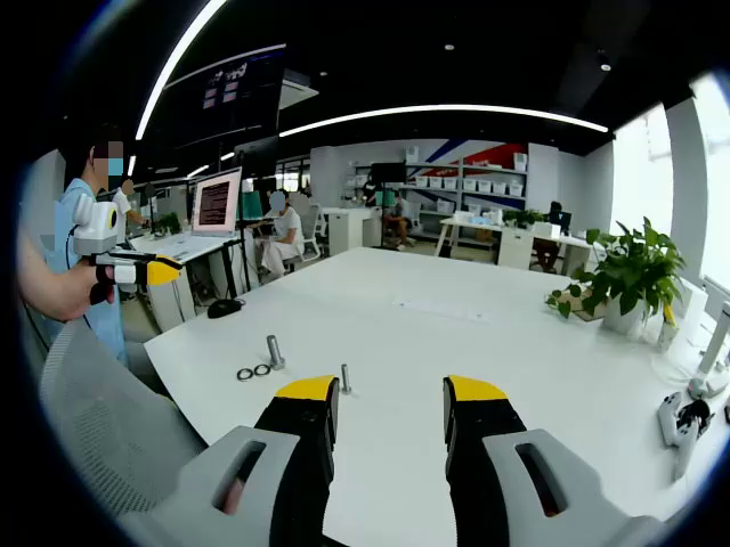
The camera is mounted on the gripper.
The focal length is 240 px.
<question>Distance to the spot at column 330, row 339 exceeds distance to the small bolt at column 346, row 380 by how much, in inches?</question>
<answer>5.7</answer>
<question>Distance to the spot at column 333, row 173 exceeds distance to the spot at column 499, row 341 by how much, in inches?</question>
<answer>183.9</answer>
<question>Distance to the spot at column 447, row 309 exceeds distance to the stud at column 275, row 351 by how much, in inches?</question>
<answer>10.2</answer>
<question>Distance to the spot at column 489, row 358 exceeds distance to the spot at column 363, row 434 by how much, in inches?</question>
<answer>6.3</answer>
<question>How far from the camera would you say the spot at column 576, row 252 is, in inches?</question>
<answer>91.4</answer>
